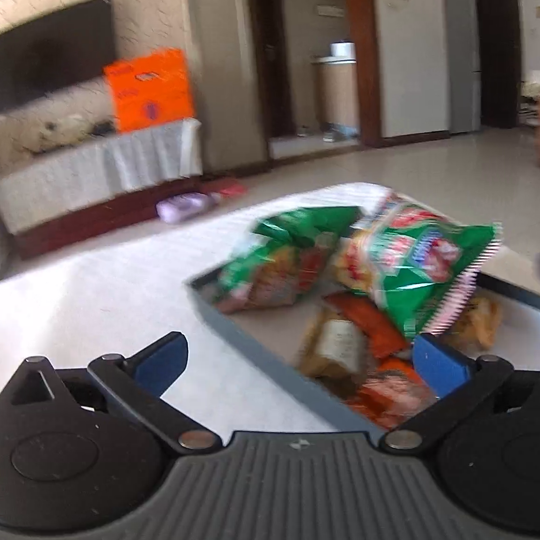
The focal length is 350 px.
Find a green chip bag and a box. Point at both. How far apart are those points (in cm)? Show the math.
Green chip bag: at (290, 246), depth: about 26.8 cm
Box: at (150, 88), depth: about 149.2 cm
Offset across the image: about 110.9 cm
Depth offset = 149.2 - 26.8 = 122.4 cm
Total distance = sqrt(offset across the image^2 + depth offset^2) = sqrt(110.9^2 + 122.4^2) = 165.2 cm
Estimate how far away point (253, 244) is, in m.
0.26
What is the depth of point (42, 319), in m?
0.32
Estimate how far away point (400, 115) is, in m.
2.67
